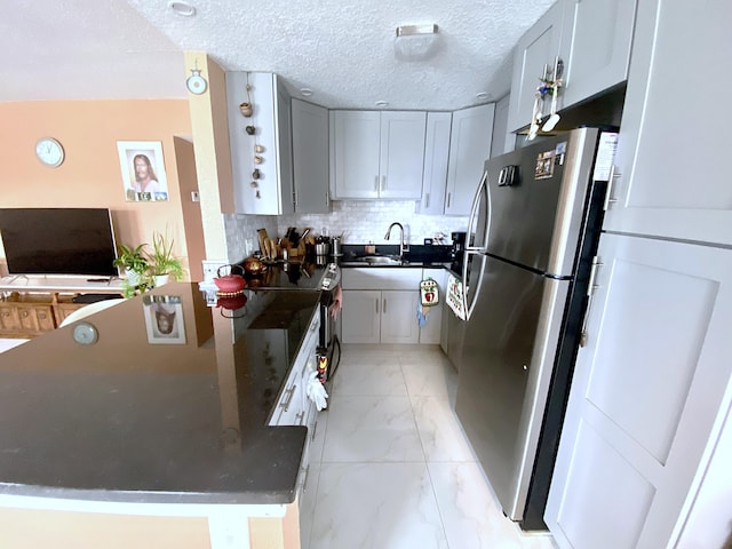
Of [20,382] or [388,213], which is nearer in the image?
[20,382]

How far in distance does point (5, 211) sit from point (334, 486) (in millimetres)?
3986

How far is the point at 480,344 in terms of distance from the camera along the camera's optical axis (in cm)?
153

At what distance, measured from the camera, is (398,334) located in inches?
112

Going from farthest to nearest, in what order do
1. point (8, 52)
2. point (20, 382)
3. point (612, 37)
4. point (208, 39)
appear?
point (8, 52), point (208, 39), point (612, 37), point (20, 382)

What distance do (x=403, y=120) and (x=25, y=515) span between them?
2.98 meters

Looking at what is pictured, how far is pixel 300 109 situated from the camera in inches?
92.6

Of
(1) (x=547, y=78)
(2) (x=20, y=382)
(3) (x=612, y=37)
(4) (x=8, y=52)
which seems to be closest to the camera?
(2) (x=20, y=382)

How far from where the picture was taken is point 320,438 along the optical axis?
1.80 m

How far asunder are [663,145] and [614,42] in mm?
413

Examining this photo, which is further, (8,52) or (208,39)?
(8,52)

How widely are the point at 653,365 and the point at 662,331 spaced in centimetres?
10

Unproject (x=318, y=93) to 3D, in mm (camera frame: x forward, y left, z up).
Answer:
(2244, 367, 1400)

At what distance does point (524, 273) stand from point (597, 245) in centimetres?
26

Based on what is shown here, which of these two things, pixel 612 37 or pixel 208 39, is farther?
pixel 208 39

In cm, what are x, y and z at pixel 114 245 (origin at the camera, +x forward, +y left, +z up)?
(290, 251, 29)

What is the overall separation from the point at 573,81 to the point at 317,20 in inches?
44.1

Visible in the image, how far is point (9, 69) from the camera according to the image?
6.66 ft

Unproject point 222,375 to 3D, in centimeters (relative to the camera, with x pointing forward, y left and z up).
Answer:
(80, 40, -28)

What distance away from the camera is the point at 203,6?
123 cm

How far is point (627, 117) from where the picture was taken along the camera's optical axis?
90 cm

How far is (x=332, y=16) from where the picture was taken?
51.3 inches

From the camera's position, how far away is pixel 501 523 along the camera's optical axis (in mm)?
1345
